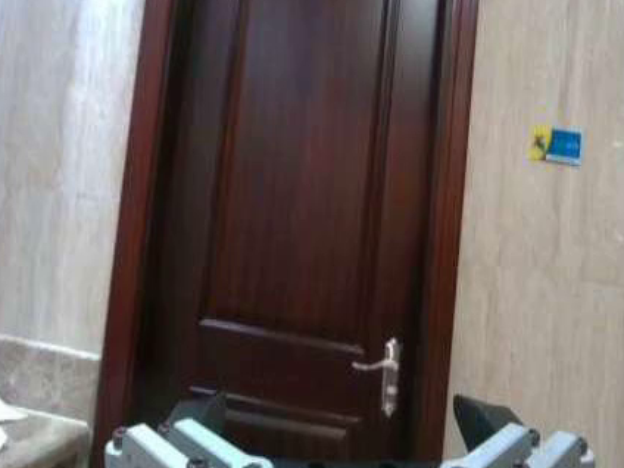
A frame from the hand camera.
Let me know the depth of point (242,420). A rough figure will do.
=> 1152 mm
What depth does the camera see point (56,19) at? A rough figure will do.
=> 1163 mm
How far into the scene is point (320,420), counting from the camera? A rough figure will do.
=> 1144 mm
